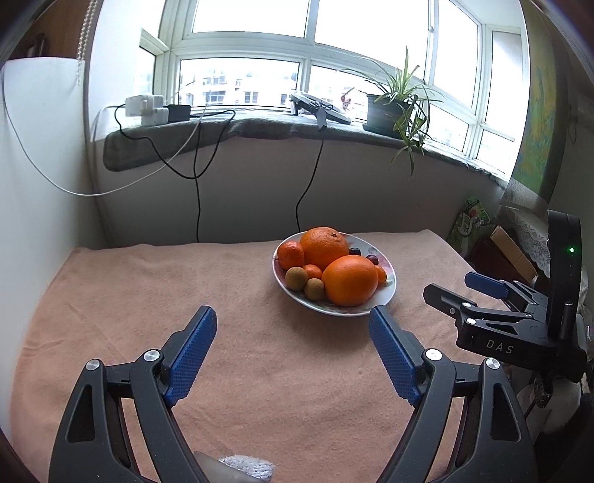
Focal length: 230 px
ok so pixel 329,58 and pixel 431,158, which one is further away from the camera in this shot
Return JSON. -> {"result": "pixel 329,58"}
Roughly how far is pixel 431,158 from pixel 425,216 in the actual scene in centimeters? Return JSON. -> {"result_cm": 20.8}
the depth at pixel 209,352 in centimeters? Return JSON. -> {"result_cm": 21.5}
I'd like to know which is nearer the camera: pixel 473,298 or pixel 425,216. Return JSON. -> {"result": "pixel 473,298"}
what is distance of pixel 453,135 to the camera
Use centimeters. Return JSON. -> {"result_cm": 138.0}
How far is pixel 329,58 from pixel 473,298 in centimeters? Return JSON. -> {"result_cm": 123.8}
Estimate the camera's range to pixel 188,245. Use centimeters. Return JSON. -> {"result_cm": 35.8}
